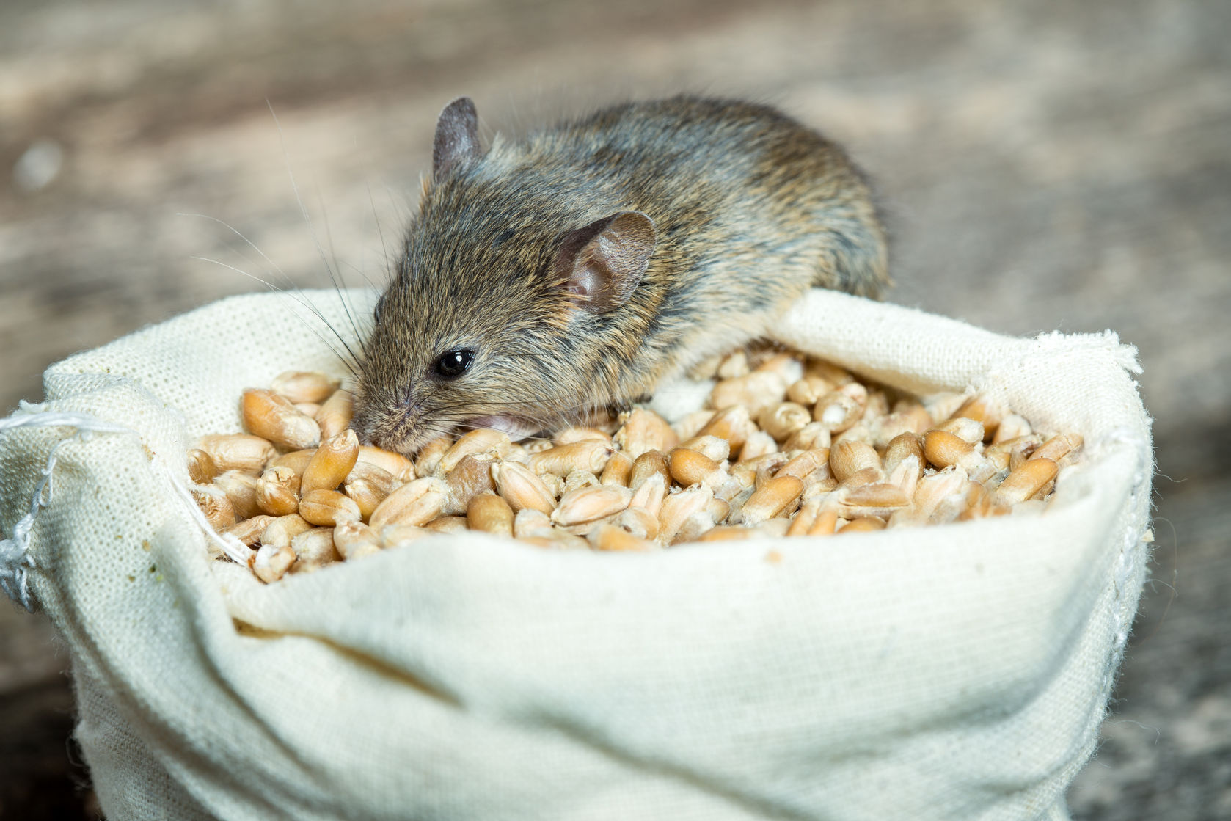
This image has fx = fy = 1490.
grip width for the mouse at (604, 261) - 3 cm
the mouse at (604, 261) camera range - 14 cm
